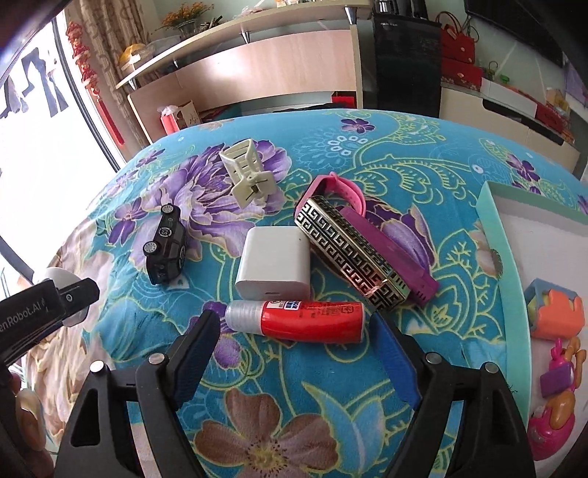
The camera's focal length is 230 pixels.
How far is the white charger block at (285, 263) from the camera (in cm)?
13.1
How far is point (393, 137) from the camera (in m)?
0.217
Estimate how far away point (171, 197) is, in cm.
22.4
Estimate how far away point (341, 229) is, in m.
0.119
